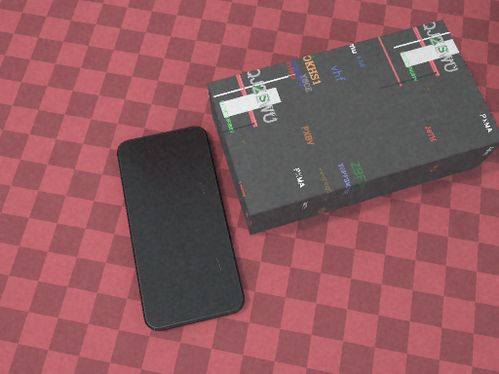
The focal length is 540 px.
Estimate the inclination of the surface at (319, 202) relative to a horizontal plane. 90°
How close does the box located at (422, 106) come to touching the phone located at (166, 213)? 8 mm
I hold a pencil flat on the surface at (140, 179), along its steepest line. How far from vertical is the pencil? 90°
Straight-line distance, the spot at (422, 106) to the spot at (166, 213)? 193 mm
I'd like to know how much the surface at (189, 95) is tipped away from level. 0°
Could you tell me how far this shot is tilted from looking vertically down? 20°
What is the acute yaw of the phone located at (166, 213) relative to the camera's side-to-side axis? 77°
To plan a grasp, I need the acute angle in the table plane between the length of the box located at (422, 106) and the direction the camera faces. 74°
